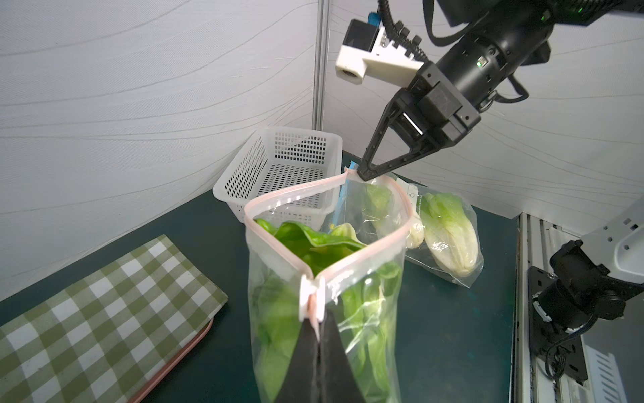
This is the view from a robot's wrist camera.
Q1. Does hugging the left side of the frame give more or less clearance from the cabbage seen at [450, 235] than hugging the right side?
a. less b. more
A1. b

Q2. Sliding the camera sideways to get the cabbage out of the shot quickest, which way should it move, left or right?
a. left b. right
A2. a

